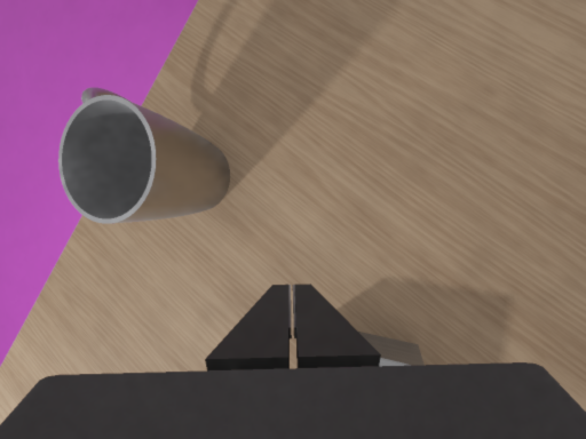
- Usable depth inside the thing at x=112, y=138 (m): 0.103
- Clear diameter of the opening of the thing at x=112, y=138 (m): 0.081
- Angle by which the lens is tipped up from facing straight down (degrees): 17
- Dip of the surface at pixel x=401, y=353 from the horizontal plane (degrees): 90
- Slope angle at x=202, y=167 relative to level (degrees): 87
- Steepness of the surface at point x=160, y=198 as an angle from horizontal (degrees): 89
